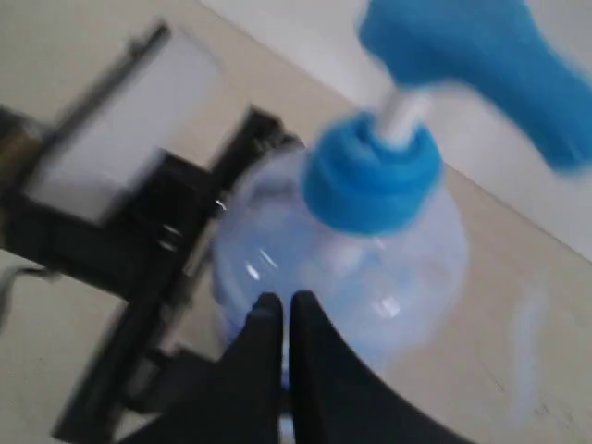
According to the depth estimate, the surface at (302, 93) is fifty-three centimetres from the camera.
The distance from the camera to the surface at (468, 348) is thirty-three centimetres.
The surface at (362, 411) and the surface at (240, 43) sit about fifty-nine centimetres from each other.
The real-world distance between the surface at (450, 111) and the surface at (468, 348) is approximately twenty centimetres.
